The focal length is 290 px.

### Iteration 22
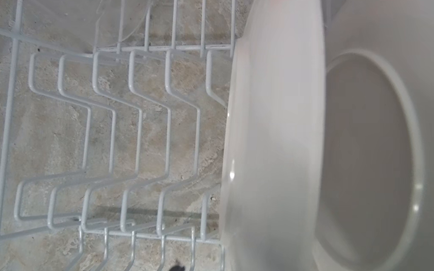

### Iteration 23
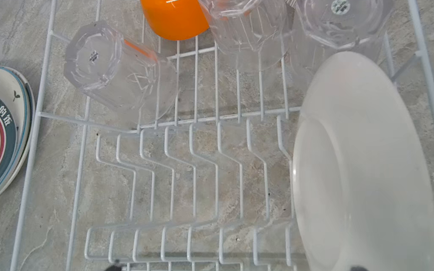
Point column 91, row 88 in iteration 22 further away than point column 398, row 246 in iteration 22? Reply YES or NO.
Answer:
YES.
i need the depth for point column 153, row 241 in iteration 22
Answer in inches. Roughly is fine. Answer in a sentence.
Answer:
Measured from the camera, point column 153, row 241 in iteration 22 is 10 inches away.
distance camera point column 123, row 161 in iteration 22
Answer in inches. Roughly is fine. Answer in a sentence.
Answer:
From where the picture was taken, point column 123, row 161 in iteration 22 is about 11 inches away.
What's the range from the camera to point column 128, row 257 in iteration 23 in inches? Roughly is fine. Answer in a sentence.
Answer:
The photo places point column 128, row 257 in iteration 23 at a depth of 14 inches.
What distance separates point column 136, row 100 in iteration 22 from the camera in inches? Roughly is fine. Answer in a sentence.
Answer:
Point column 136, row 100 in iteration 22 is at a depth of 11 inches.
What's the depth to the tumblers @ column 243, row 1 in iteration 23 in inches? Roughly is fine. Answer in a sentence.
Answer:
The tumblers @ column 243, row 1 in iteration 23 is at a depth of 9 inches.
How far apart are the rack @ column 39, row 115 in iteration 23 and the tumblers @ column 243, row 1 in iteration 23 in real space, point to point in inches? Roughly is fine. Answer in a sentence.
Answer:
The segment joining the rack @ column 39, row 115 in iteration 23 and the tumblers @ column 243, row 1 in iteration 23 has a length of 8 inches.
